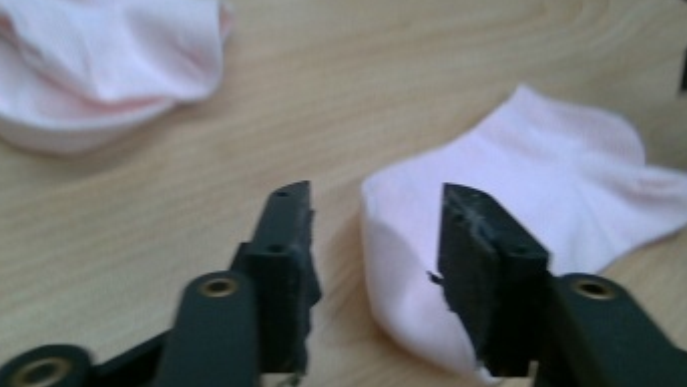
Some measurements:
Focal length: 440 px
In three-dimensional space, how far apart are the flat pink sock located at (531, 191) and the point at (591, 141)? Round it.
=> 6 cm.
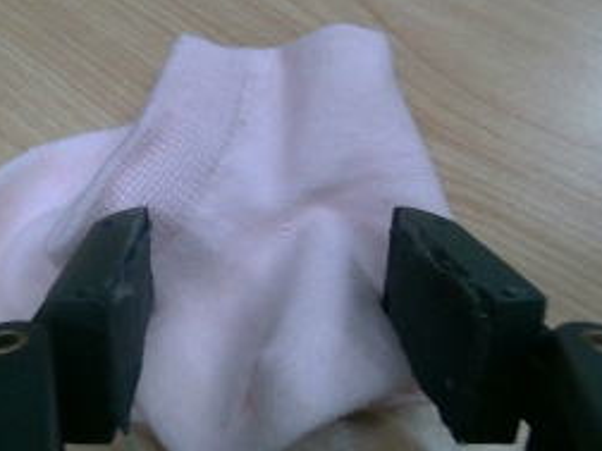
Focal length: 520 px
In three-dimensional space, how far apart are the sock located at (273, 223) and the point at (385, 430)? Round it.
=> 5 cm.
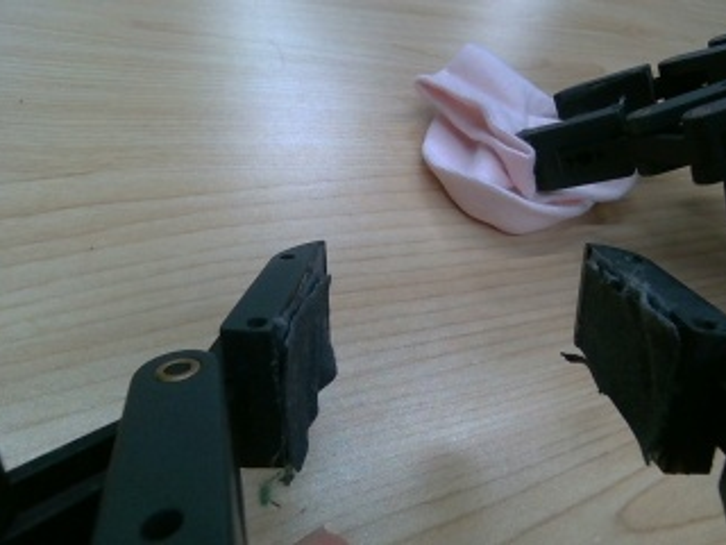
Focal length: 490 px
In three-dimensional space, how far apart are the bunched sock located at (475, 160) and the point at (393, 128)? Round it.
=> 4 cm.
